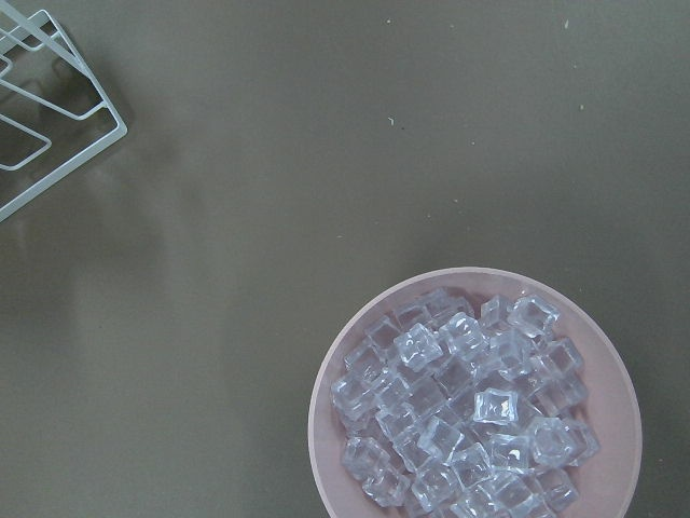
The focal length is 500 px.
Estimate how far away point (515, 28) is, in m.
0.414
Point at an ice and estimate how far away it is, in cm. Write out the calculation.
Location: (417, 348)
Edges: (401, 358), (432, 337)
Apparent span = sqrt((432 - 401)**2 + (358 - 337)**2) = 37 px
Physical span ~ 2.5 cm
Distance = focal length * physical span / apparent span = 500 * 2.5 / 37 = 33.8 cm
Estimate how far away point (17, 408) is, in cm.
41.6
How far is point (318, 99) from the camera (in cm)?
42.0
